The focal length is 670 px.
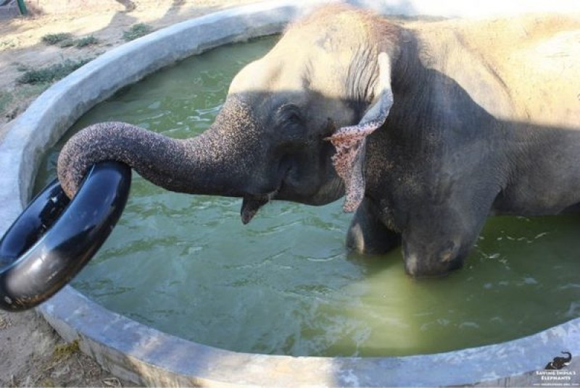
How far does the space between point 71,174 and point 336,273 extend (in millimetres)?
2148

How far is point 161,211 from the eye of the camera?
505 cm

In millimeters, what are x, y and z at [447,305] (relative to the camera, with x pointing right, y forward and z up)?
(916, 3914, -647)

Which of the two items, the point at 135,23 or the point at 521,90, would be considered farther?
the point at 135,23

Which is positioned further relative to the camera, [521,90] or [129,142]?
[521,90]

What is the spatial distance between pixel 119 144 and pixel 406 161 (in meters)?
1.49

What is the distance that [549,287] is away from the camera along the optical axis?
13.2ft

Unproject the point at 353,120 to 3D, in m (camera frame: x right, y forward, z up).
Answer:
(0.28, 3.01, 0.33)

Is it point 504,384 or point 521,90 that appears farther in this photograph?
point 521,90

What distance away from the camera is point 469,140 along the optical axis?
11.0 feet

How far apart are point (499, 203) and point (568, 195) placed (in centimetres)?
37

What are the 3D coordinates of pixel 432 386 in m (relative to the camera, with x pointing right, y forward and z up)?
(0.57, 2.70, -0.77)

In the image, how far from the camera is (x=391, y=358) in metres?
2.83

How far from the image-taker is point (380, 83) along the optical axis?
2855mm

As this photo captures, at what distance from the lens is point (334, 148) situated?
9.86 feet

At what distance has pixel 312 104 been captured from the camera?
9.49 feet

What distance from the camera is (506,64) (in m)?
3.56

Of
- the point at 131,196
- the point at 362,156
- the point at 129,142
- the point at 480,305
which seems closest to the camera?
the point at 129,142

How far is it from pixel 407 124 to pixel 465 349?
3.61ft

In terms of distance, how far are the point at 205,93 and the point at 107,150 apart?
14.9 feet

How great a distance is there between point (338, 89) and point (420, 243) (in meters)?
1.11

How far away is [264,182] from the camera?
2.97m

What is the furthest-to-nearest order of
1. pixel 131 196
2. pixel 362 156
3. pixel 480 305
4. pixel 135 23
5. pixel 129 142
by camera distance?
1. pixel 135 23
2. pixel 131 196
3. pixel 480 305
4. pixel 362 156
5. pixel 129 142
